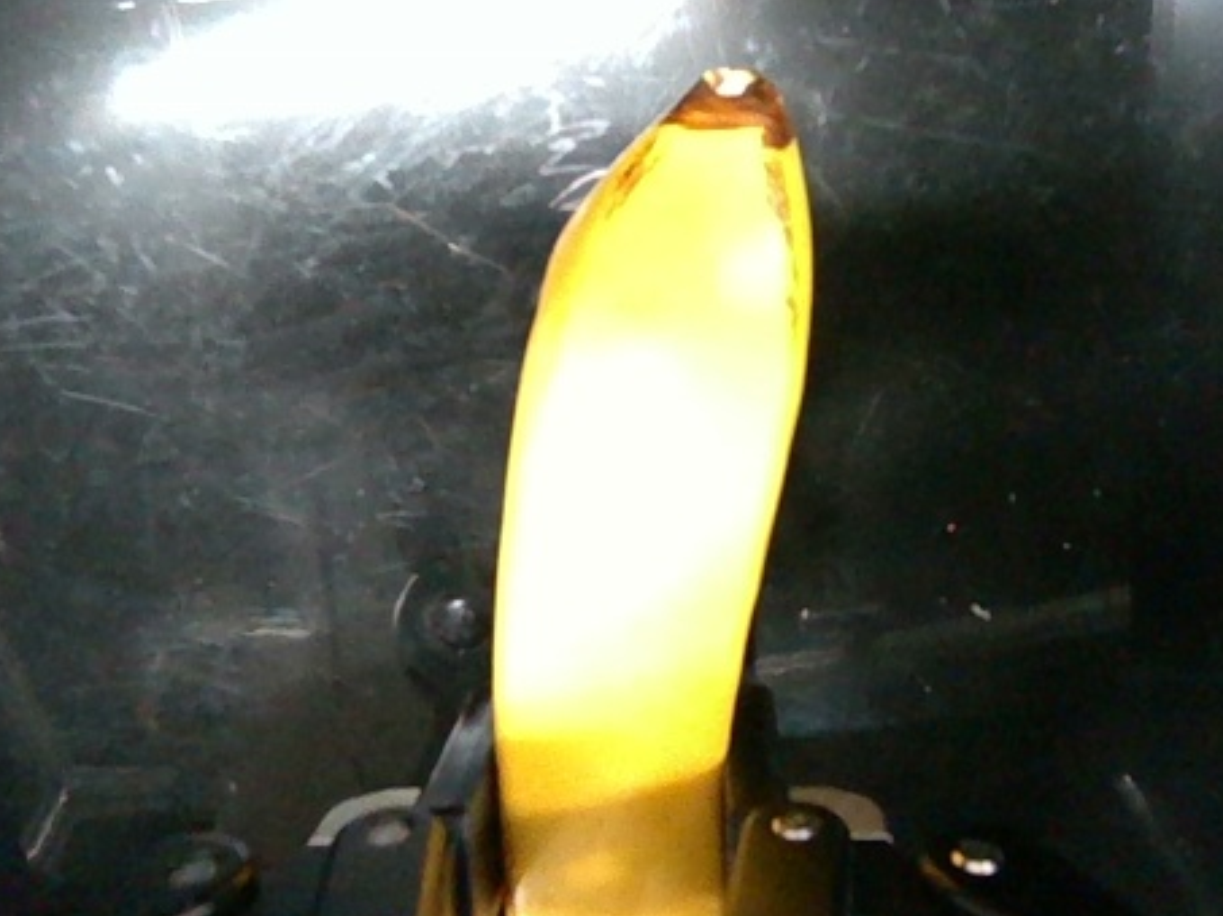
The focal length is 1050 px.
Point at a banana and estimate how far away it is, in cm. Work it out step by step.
Position in the image: (668, 347)
Endpoints: (505, 508), (764, 549)
Size in the image = sqrt((764 - 505)**2 + (549 - 508)**2) = 262 px
Physical size ~ 3.2 cm
Distance = focal length * physical size / size in the image = 1050 * 3.2 / 262 = 12.8 cm
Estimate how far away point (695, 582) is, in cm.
12.9
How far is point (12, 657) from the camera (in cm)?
16.7
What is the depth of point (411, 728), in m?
0.17
